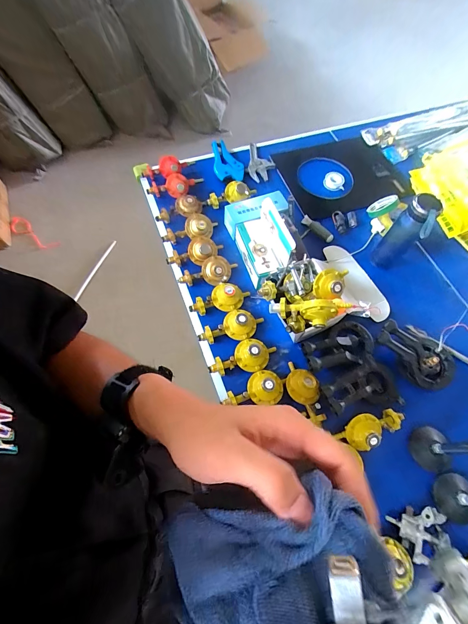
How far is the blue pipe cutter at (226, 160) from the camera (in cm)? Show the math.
Opposite edges: (222, 139), (222, 181)
Real size parallel to the image plane ~ 14.7 cm
Size in the image = 181 - 139 = 42 px
Focal length ~ 300 px
Distance = focal length * real size / size in the image = 300 * 14.7 / 42 = 105.0 cm
